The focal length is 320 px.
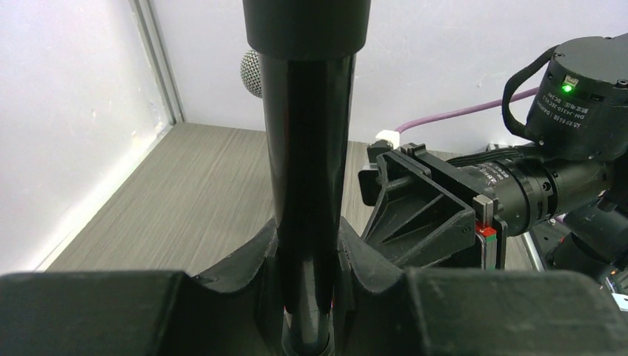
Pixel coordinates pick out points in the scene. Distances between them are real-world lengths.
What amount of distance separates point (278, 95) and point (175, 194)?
0.56 m

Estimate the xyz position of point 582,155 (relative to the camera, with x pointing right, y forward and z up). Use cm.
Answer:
(16.4, 19.3, 1.5)

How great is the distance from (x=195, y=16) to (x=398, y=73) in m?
0.40

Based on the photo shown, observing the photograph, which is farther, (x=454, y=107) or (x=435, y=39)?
(x=454, y=107)

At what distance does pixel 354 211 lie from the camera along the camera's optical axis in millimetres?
543

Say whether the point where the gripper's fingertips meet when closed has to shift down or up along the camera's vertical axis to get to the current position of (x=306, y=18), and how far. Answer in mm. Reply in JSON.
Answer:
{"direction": "up", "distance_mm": 46}

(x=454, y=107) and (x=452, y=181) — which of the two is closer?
(x=452, y=181)

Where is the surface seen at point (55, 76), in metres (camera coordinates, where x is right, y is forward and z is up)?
(-0.372, 0.454, 0.148)

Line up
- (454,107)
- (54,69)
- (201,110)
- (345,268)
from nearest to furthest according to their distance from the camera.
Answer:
(345,268), (54,69), (454,107), (201,110)

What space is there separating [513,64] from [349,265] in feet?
2.11

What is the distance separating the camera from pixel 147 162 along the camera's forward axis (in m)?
0.63

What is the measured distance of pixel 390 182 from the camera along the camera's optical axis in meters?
0.20

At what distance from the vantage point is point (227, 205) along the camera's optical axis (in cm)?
54.8

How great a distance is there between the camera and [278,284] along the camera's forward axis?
0.11 metres

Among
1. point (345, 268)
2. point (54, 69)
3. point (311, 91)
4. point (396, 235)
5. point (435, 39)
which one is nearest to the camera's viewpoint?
point (311, 91)

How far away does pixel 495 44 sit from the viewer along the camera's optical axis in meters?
0.55

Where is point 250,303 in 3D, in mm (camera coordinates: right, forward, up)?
(-13, 64, -25)

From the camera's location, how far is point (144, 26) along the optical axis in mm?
608

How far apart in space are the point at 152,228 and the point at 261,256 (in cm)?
49.0

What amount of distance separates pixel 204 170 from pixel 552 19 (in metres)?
0.65

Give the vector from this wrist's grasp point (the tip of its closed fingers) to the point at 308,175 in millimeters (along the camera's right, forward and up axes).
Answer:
(1, -74, 19)

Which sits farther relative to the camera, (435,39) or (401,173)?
(435,39)

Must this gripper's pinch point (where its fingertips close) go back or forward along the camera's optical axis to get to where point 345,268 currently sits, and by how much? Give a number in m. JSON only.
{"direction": "back", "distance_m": 0.065}

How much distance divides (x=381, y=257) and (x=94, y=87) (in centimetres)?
60.6

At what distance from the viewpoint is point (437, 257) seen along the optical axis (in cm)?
16.2

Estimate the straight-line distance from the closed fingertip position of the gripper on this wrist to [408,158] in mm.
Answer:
108

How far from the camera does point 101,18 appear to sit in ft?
1.71
